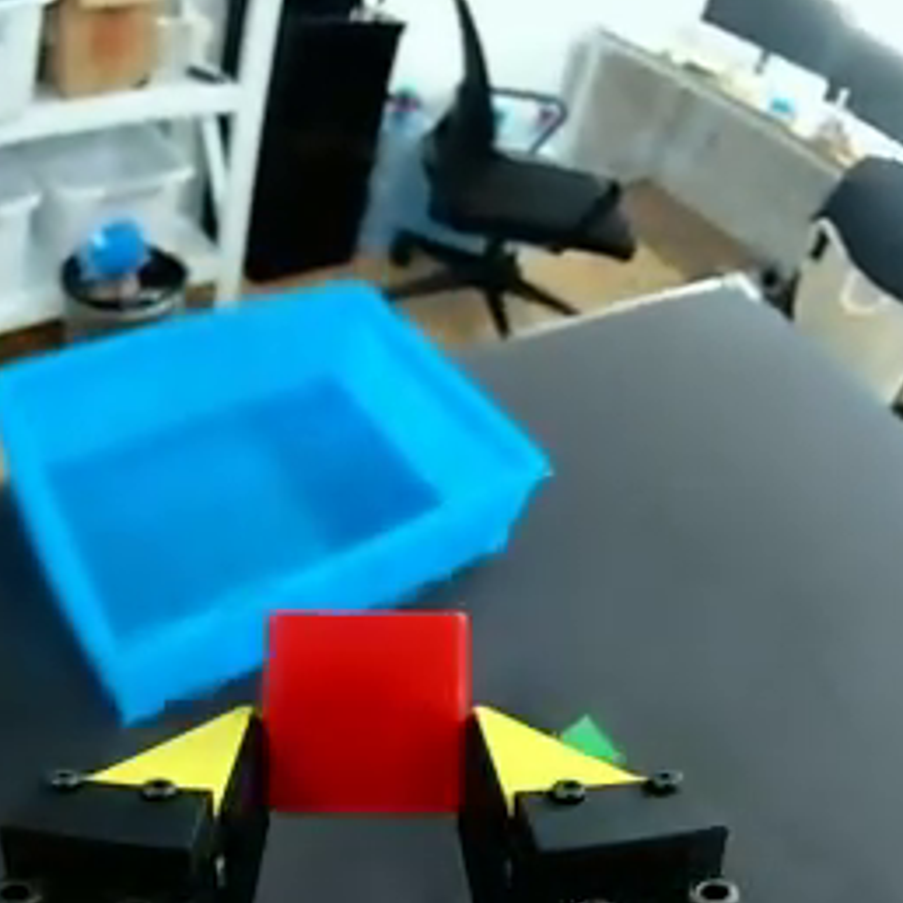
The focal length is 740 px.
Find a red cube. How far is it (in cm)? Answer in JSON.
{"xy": [369, 705], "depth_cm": 11.3}
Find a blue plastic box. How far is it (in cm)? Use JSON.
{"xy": [204, 635], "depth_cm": 26.5}
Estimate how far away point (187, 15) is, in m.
1.500
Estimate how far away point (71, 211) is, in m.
1.306
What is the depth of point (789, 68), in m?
2.450
